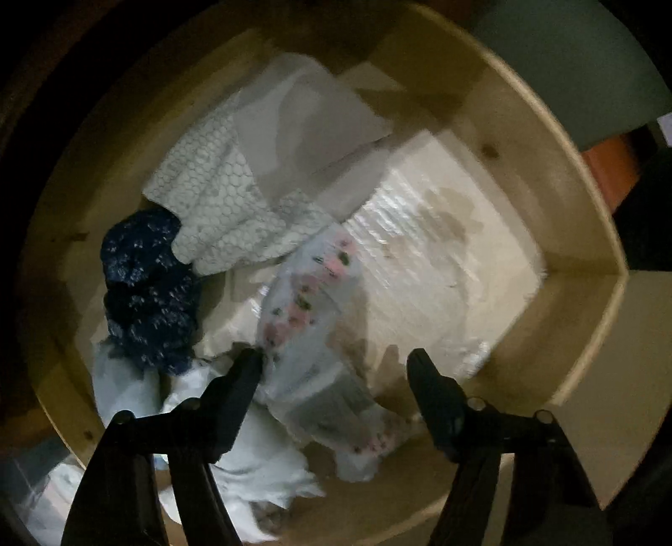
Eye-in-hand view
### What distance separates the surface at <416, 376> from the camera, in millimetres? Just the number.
89

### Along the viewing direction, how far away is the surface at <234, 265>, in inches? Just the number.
4.8

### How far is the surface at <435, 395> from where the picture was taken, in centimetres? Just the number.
7.5

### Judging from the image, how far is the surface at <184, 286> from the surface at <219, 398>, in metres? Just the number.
0.063

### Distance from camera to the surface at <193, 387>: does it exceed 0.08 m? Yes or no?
yes

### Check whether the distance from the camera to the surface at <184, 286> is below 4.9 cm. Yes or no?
no

